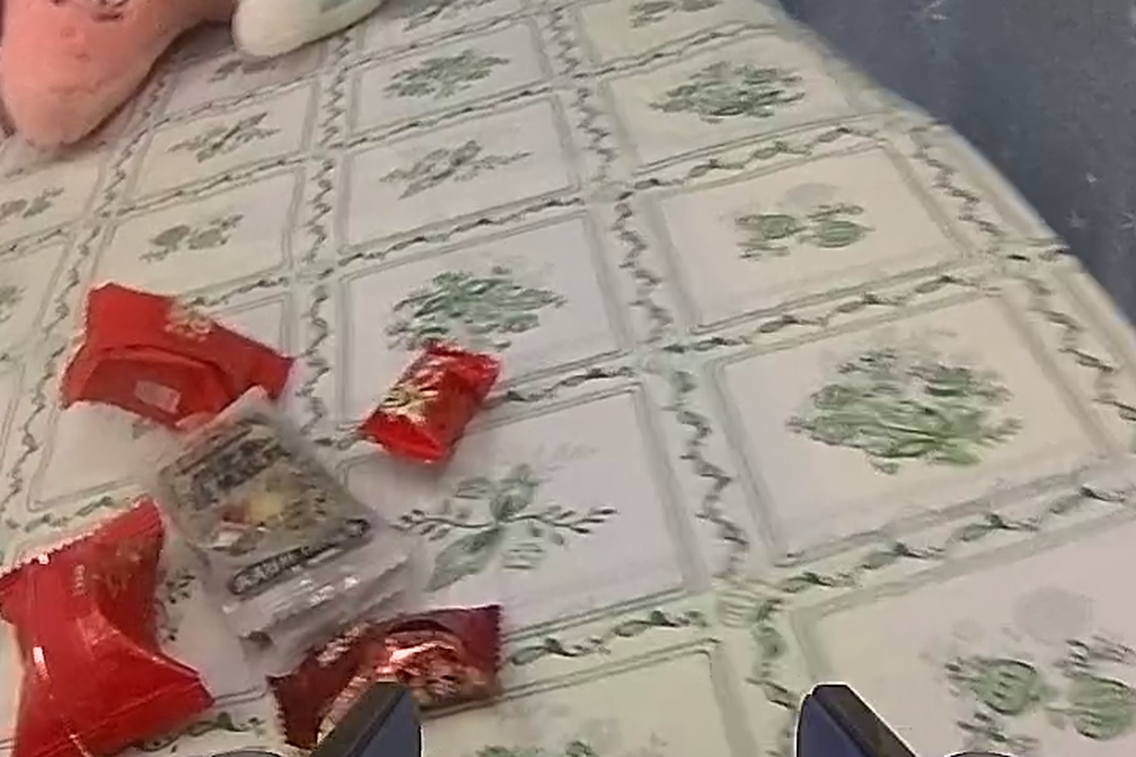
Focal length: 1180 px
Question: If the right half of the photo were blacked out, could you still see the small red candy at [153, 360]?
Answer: Yes.

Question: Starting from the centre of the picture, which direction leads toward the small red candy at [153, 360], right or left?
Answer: Left.

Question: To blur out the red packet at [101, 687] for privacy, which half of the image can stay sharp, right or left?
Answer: Right.

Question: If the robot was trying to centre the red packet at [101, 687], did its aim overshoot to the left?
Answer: No.

